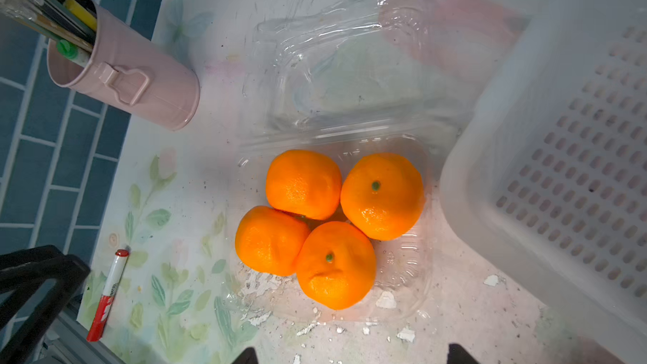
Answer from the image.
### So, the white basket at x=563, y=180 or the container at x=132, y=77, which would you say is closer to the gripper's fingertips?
The white basket.

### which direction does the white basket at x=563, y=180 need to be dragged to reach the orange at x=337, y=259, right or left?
Left.

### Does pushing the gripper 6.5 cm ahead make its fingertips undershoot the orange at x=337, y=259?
Yep.

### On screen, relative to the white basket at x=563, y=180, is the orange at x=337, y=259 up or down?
Down.

